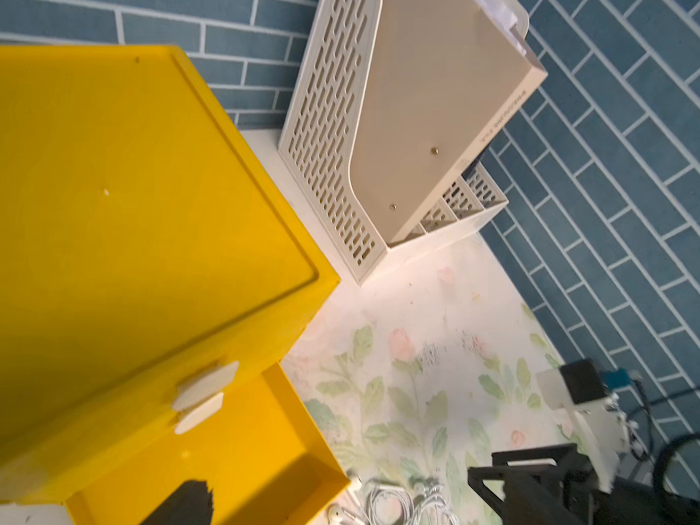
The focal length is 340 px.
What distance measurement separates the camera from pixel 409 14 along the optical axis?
13.98 inches

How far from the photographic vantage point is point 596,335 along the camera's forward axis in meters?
0.618

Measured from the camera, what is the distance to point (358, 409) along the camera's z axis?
41.3 cm

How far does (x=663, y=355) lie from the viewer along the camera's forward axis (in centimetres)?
54.6

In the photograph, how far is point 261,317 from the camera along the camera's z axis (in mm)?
184

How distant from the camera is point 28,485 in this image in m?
0.149

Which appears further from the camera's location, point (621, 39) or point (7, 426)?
point (621, 39)

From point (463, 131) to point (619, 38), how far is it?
37.4 cm

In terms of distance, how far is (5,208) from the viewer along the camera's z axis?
0.534ft

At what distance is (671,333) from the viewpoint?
20.97 inches

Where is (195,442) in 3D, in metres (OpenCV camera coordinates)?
(-0.152, 0.166, 0.325)

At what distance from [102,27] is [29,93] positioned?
0.277 meters

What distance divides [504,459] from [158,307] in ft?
1.124

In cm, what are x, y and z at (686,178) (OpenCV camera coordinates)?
(48.1, -11.0, 49.0)

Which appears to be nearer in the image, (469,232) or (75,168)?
(75,168)

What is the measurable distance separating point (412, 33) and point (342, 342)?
0.336m

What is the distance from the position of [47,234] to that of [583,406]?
1.196 feet

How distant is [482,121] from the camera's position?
0.341 meters

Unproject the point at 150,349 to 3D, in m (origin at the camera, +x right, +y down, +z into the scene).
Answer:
(-0.093, 0.038, 0.157)

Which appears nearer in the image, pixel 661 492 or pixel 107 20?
pixel 661 492

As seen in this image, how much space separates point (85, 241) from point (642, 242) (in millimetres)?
705

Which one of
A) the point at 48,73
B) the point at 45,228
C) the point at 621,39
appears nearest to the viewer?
the point at 45,228

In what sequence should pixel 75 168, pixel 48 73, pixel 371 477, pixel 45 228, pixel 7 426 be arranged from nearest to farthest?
pixel 7 426 < pixel 45 228 < pixel 75 168 < pixel 48 73 < pixel 371 477
